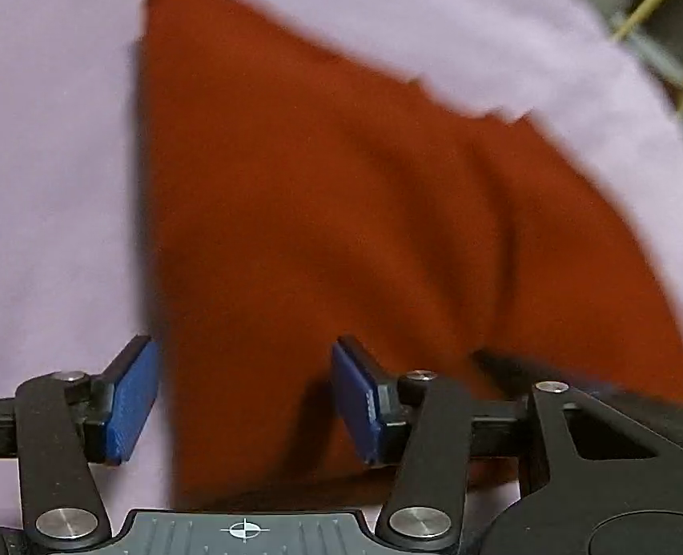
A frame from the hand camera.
- I need to know which of the spot at pixel (246, 419) and the spot at pixel (434, 472) is farther from the camera.
= spot at pixel (246, 419)
- I need to know which of the spot at pixel (648, 201) and the spot at pixel (299, 393) is farther from the camera.
= spot at pixel (648, 201)
- I need to know which of the spot at pixel (25, 111) and the spot at pixel (627, 96) is farther from the camera.
= spot at pixel (627, 96)
- Tell me how far it is between the spot at pixel (648, 201) and the spot at pixel (25, 111). I need it in centimetres. Leave out the unit.
= 45.9
- Please tell me the depth of the spot at pixel (6, 216) as seen from the camera. I need it in centimetres. Leave out the unit.
= 20.8
- Estimate the true distance between the spot at pixel (627, 96) and the spot at pixel (299, 393). I need it in centimetres. Leave out the unit.
= 58.6
